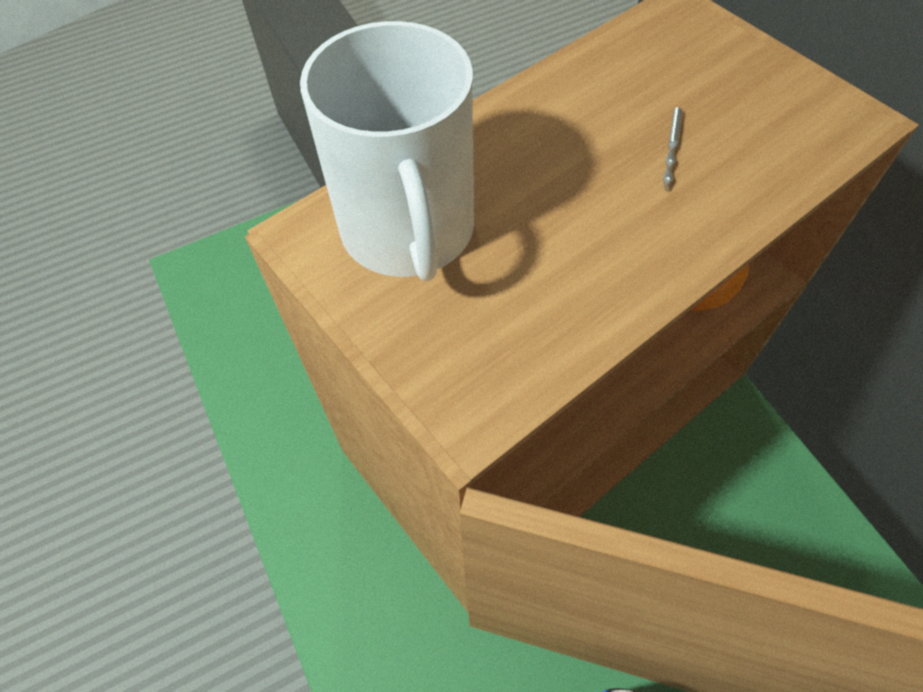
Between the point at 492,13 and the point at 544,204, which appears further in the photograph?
the point at 492,13

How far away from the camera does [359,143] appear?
0.334 metres

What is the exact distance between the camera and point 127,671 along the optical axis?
4.375 feet

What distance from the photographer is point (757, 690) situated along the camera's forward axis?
1.742 ft

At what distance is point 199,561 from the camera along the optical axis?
143.5 cm

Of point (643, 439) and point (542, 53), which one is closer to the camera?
point (643, 439)

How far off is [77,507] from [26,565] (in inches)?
5.56

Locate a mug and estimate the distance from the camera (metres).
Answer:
(376, 165), 0.344 metres

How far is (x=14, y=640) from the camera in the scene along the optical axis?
1367 mm

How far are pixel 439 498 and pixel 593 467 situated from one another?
350 millimetres

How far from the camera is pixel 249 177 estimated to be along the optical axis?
1974mm

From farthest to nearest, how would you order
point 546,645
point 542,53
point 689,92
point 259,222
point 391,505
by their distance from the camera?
1. point 542,53
2. point 259,222
3. point 391,505
4. point 546,645
5. point 689,92

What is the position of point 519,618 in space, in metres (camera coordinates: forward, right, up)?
(0.553, 0.046, -0.216)

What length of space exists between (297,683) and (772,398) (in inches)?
39.12

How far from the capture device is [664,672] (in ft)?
1.895

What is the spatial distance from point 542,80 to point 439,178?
19.5cm

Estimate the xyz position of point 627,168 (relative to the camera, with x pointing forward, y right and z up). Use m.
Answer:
(0.465, 0.111, 0.119)

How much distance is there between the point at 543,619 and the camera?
1.734 ft
